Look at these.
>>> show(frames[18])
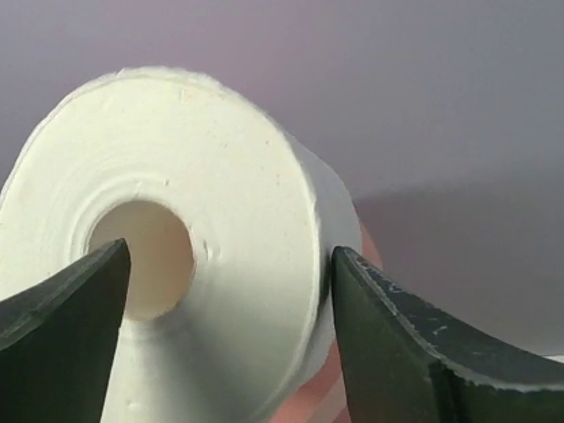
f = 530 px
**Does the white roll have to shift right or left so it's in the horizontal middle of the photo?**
right

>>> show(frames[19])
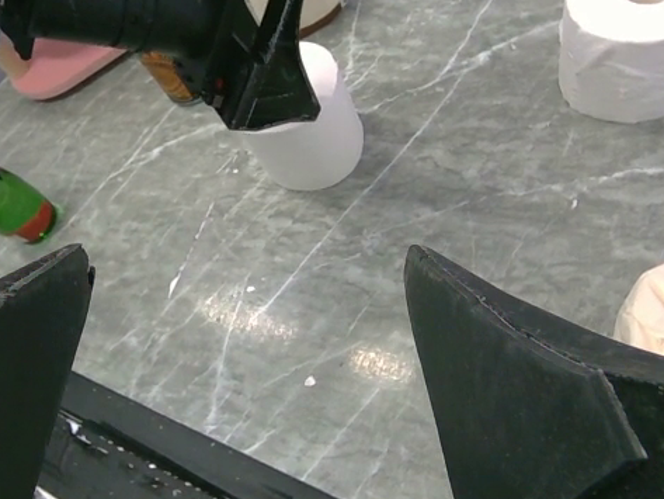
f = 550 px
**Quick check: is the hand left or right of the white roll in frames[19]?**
left

